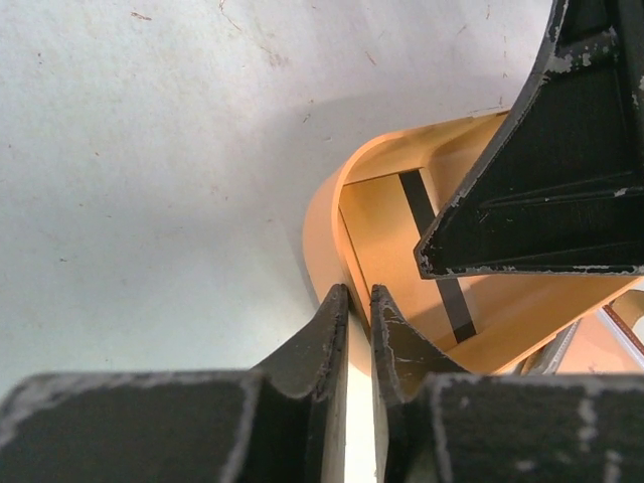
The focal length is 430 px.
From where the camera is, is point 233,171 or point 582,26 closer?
point 582,26

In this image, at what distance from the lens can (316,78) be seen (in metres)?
0.207

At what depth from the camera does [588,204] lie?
12.1 cm

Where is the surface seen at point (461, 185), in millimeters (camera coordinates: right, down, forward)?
(48, -19, 143)

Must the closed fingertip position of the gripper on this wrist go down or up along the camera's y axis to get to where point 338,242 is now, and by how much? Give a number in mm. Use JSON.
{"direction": "up", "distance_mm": 18}

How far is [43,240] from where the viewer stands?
155 mm

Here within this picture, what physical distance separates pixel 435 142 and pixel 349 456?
154mm

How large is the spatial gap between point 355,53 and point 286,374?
186mm

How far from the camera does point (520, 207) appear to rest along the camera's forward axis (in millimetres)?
133

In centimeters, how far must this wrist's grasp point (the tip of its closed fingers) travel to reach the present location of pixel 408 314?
5.4

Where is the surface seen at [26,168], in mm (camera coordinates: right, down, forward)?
(-100, -25, 157)

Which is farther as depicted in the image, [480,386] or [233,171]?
[233,171]

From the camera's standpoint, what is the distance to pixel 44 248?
0.155 m

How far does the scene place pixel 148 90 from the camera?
0.178 metres

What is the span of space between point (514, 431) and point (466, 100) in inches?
9.49

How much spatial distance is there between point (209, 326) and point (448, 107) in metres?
0.168

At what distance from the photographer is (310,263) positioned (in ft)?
0.549

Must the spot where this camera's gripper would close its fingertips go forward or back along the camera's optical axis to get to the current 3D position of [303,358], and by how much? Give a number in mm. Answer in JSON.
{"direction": "back", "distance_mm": 64}

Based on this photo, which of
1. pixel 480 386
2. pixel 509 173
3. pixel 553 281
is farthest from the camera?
pixel 553 281

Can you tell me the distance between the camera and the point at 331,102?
207 millimetres

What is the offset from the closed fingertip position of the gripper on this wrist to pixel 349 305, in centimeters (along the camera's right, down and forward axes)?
(-0.6, 0.0, -2.8)

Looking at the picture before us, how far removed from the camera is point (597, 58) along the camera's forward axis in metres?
0.106

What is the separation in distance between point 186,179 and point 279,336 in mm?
72

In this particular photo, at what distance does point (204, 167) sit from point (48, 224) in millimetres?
57

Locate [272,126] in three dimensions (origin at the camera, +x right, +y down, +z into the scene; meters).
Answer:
(-0.021, -0.051, 0.194)

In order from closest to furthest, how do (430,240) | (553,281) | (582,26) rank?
(582,26) < (430,240) < (553,281)

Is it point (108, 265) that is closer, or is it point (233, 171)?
point (108, 265)
